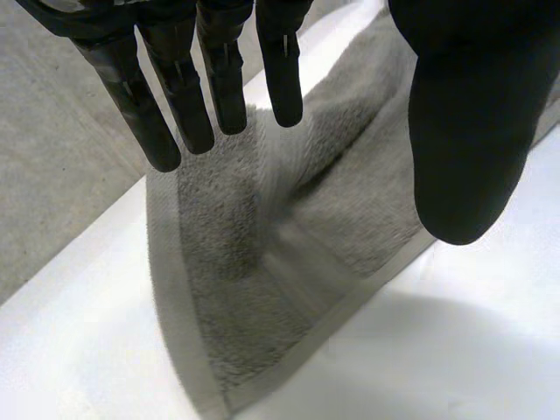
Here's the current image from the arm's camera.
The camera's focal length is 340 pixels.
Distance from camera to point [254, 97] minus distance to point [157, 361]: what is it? 0.396 m
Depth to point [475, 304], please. 0.130 m
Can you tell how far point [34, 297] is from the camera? 0.417 m
